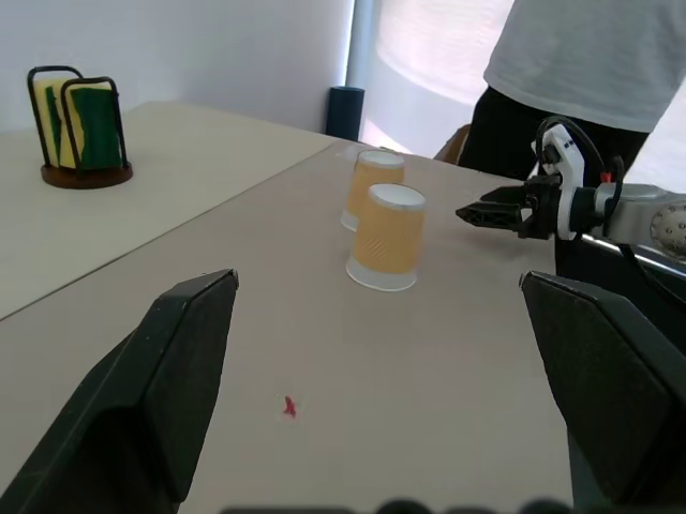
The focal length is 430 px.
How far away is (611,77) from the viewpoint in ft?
2.656

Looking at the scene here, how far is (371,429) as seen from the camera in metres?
0.262

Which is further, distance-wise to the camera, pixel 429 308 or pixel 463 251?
pixel 463 251

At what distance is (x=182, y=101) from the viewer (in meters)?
0.964

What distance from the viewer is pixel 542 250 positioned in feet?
1.677

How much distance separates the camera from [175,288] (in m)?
0.083

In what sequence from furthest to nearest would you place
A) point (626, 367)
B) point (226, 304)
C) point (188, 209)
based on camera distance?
point (188, 209) → point (226, 304) → point (626, 367)

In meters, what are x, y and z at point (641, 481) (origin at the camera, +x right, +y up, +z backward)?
(0.045, -0.035, -0.065)

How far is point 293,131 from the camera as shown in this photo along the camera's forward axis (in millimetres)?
871

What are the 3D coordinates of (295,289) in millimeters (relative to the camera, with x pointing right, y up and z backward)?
(-45, -30, -384)

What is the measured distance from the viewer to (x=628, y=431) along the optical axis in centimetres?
6.7

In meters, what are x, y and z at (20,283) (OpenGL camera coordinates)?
(-0.268, -0.023, -0.347)

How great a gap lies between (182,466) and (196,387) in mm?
13

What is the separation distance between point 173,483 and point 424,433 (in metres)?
0.226

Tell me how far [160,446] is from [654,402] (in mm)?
73

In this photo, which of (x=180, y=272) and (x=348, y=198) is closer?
(x=180, y=272)

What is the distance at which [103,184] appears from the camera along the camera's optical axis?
1.721 ft

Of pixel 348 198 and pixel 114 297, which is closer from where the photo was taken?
pixel 114 297

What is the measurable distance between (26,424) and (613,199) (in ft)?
1.694

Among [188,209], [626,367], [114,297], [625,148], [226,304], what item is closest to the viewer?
[626,367]

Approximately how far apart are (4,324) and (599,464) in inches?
14.64

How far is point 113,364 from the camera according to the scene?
64 mm

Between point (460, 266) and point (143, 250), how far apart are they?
0.323m
